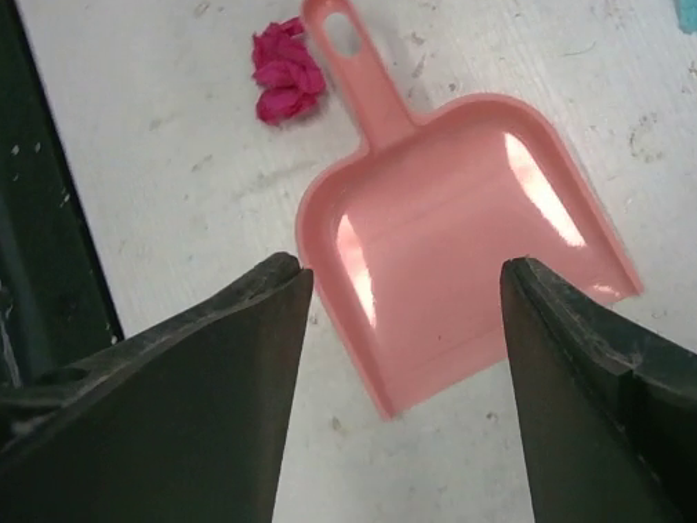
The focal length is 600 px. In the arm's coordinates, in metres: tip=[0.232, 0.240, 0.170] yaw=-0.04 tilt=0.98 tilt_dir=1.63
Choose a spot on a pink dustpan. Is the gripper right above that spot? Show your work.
Pink dustpan: pixel (457, 195)
Spot straight below the gripper: (454, 257)
Offset right in the image ≈ 0.002 m
Offset up in the image ≈ 0.032 m
Image right, in the arm's axes = (cos(yaw), sin(yaw)) = (cos(-0.04), sin(-0.04)) = (0.999, -0.040)
Image up, in the arm's axes = (-sin(yaw), cos(yaw)) = (0.040, 0.999)
Move = offset right * image right + offset up * image up = 0.002 * (0.999, -0.040) + 0.032 * (0.040, 0.999) = (0.003, 0.032) m
New position = tip + move = (0.232, 0.240) + (0.003, 0.032) = (0.235, 0.272) m
Distance to move = sqrt(0.003^2 + 0.032^2) = 0.032 m
Lined up (within 0.02 m)? 0.032 >= 0.02, so no
